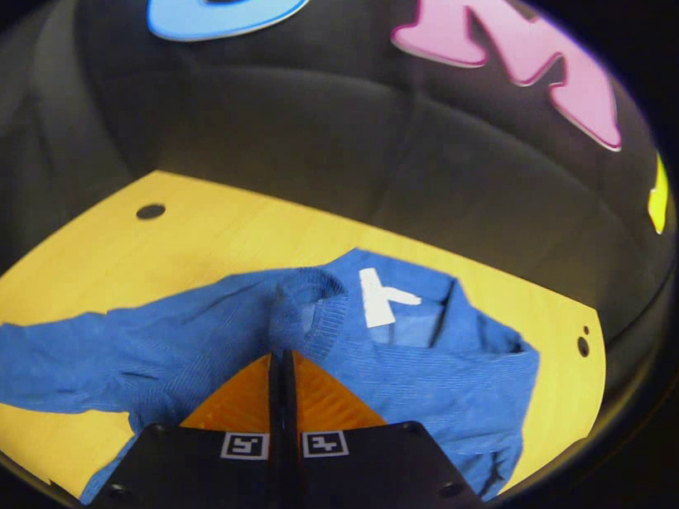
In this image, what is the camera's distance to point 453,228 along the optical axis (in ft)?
1.41

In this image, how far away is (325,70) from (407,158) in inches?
7.20

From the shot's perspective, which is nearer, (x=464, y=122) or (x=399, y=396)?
(x=399, y=396)

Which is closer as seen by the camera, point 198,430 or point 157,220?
point 198,430

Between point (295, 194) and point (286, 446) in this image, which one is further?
point (295, 194)

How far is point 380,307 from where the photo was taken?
0.32 m

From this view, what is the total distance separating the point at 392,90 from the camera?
28.7cm

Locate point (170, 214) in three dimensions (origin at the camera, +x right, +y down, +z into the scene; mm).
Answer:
(-289, -81, 387)

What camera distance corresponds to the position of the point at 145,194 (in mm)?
426

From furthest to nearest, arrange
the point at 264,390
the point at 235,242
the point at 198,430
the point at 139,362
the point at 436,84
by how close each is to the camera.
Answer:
the point at 235,242 → the point at 436,84 → the point at 139,362 → the point at 264,390 → the point at 198,430

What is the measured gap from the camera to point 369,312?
12.30 inches

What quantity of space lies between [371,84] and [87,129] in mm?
642

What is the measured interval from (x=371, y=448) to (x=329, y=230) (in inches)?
15.69

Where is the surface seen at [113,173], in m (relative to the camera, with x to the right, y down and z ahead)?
(-0.564, -0.249, 0.467)

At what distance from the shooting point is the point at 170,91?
1.020 feet

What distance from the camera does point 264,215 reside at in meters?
0.44

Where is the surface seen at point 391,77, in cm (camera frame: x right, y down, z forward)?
(8.5, -25.9, 27.2)

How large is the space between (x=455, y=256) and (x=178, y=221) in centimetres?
49.3

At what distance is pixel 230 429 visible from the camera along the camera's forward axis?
6.7cm

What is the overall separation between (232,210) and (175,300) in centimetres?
22.6

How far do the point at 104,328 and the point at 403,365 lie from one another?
337mm

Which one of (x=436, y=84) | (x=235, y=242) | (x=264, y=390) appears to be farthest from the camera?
(x=235, y=242)

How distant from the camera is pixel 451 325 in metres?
0.31
